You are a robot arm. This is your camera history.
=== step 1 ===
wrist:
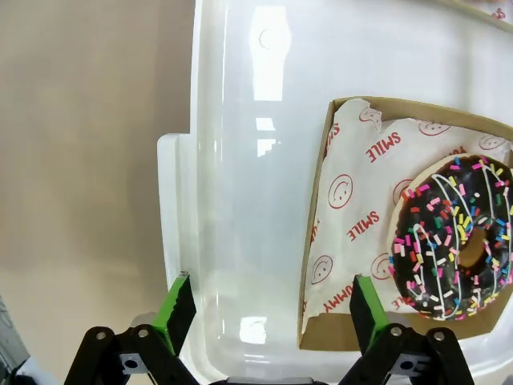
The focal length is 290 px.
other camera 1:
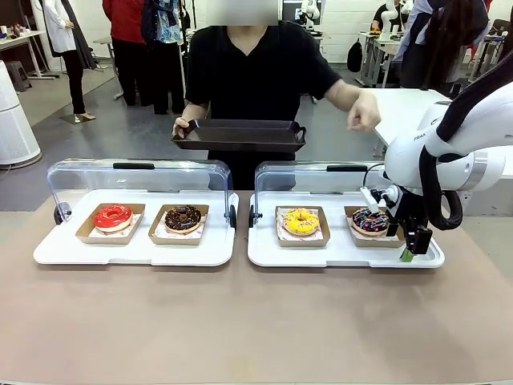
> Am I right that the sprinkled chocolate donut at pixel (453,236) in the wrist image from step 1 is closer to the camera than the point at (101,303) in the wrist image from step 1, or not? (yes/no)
yes
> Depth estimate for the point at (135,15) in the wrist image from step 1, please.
14 centimetres
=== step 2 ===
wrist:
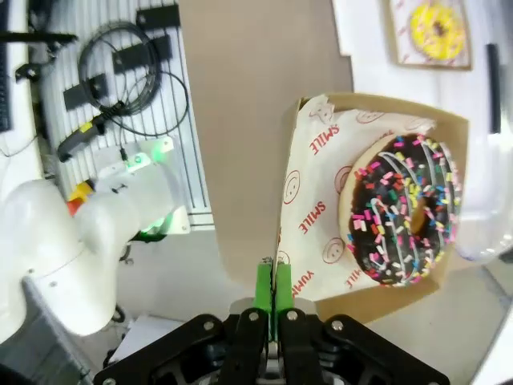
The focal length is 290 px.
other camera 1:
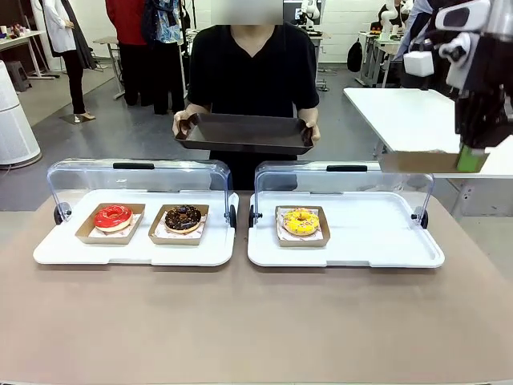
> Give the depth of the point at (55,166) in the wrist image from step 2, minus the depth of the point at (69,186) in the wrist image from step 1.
53 centimetres
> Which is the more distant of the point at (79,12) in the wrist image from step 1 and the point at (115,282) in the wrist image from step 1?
the point at (115,282) in the wrist image from step 1
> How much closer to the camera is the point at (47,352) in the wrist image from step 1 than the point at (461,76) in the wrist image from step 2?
12 centimetres
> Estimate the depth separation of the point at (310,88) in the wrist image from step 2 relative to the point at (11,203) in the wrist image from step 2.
13 centimetres
